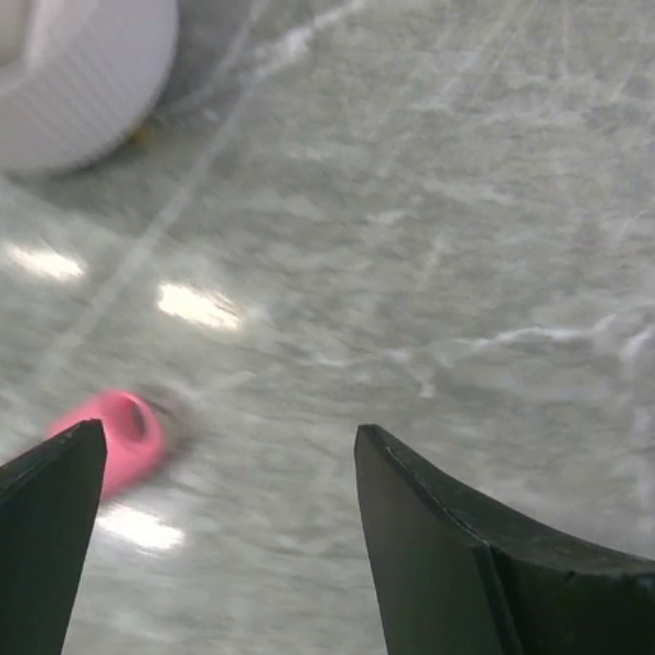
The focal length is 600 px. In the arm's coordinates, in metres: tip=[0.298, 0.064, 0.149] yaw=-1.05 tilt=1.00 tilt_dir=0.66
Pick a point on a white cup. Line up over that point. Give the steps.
White cup: pixel (55, 110)
Where the gripper would land: (299, 432)
Error right in the image ≈ -0.090 m
Error up in the image ≈ 0.131 m
Image right, in the arm's axes = (cos(yaw), sin(yaw)) = (cos(-1.05), sin(-1.05)) = (0.498, -0.867)
Image up, in the arm's axes = (-sin(yaw), cos(yaw)) = (0.867, 0.498)
Move = error right × image right + error up × image up = -0.090 × (0.498, -0.867) + 0.131 × (0.867, 0.498) = (0.069, 0.143) m
Goal = tip + move = (0.298, 0.064) + (0.069, 0.143) = (0.367, 0.207) m
Length of the move = √(0.069² + 0.143²) = 0.159 m
Lined up before the move (within 0.02 m)? 0.159 ≥ 0.02, so no
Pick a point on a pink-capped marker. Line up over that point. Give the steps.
Pink-capped marker: pixel (133, 427)
Where the gripper would land: (299, 432)
Error right in the image ≈ -0.074 m
Error up in the image ≈ 0.002 m
Image right, in the arm's axes = (cos(yaw), sin(yaw)) = (cos(-1.05), sin(-1.05)) = (0.498, -0.867)
Image up, in the arm's axes = (-sin(yaw), cos(yaw)) = (0.867, 0.498)
Move = error right × image right + error up × image up = -0.074 × (0.498, -0.867) + 0.002 × (0.867, 0.498) = (-0.035, 0.065) m
Goal = tip + move = (0.298, 0.064) + (-0.035, 0.065) = (0.263, 0.129) m
Length of the move = √((-0.035)² + 0.065²) = 0.074 m
Lined up before the move (within 0.02 m)? 0.074 ≥ 0.02, so no
